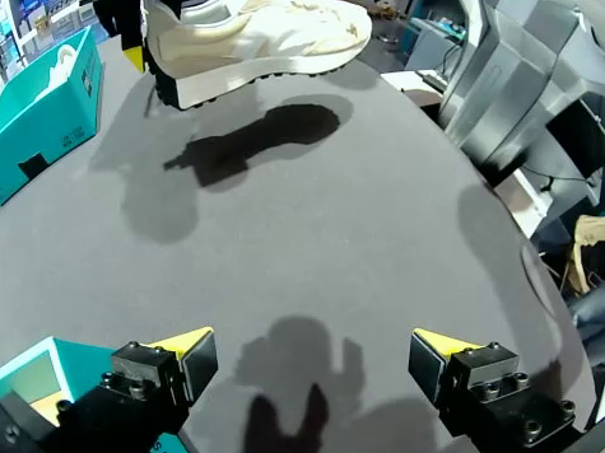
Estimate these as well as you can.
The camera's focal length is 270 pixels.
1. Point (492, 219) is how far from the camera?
Approximately 0.378 m
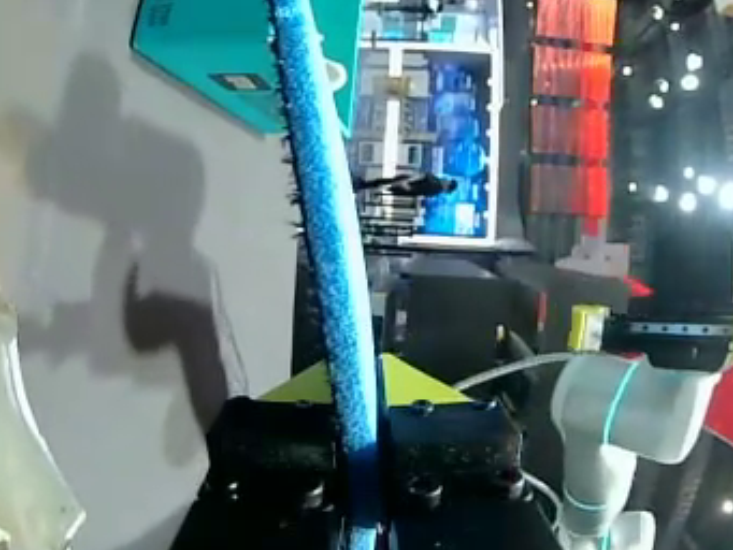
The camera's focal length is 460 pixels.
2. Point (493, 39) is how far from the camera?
Approximately 5.597 m
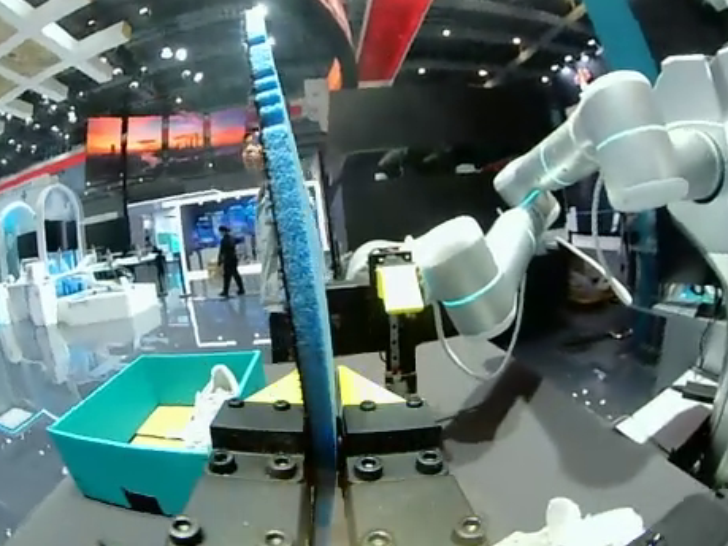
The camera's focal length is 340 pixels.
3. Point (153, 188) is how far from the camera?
Approximately 5.673 m
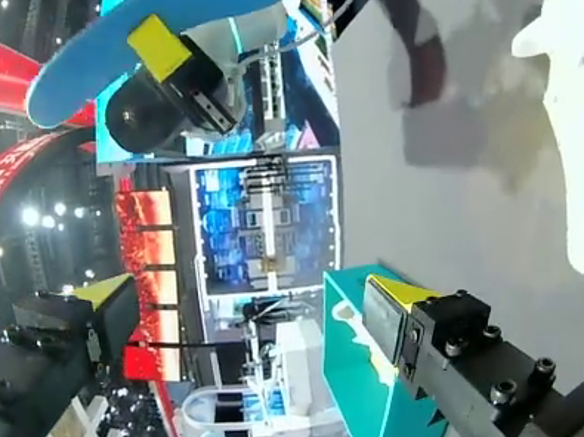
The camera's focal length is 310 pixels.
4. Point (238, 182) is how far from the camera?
Approximately 5.854 m
